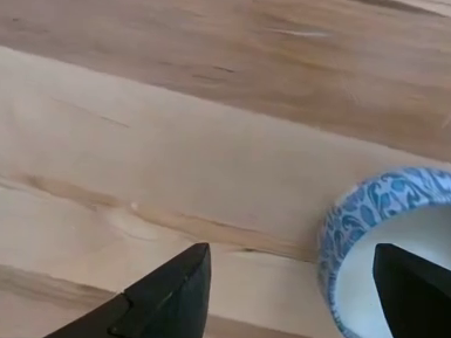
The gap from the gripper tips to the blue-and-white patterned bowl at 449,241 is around 2.0 inches.
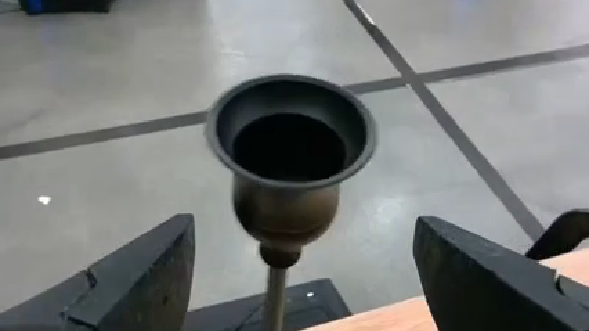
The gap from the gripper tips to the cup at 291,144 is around 1.0 inches.
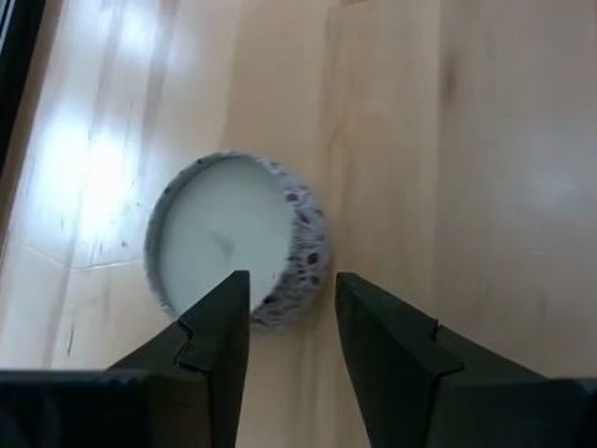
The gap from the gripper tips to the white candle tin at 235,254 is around 1.1 inches.
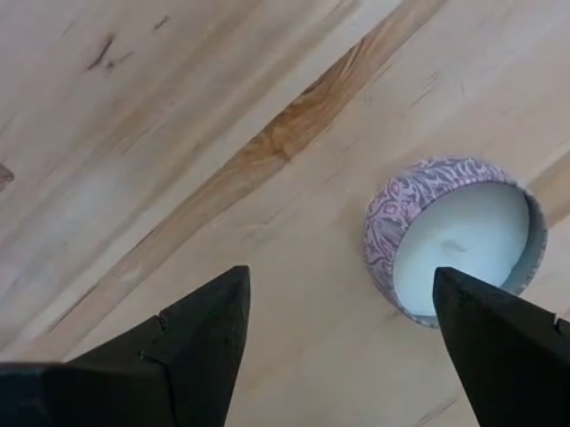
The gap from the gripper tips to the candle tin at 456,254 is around 2.1 inches.
